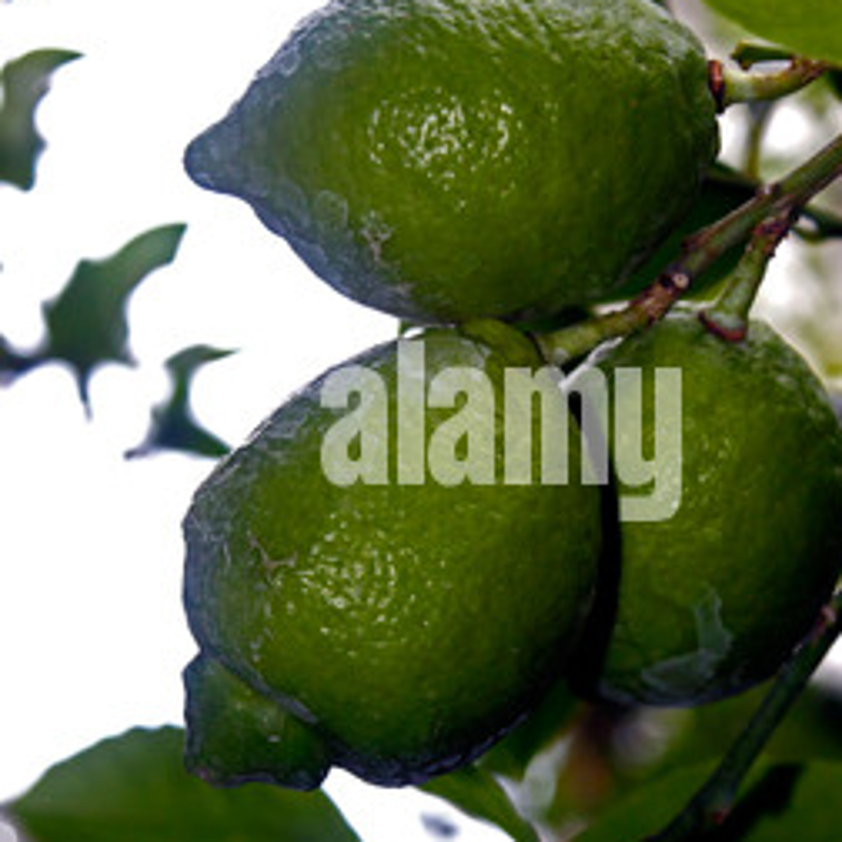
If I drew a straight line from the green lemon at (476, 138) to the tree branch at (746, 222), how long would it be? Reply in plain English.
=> The 3D distance between the green lemon at (476, 138) and the tree branch at (746, 222) comes to 2.0 inches.
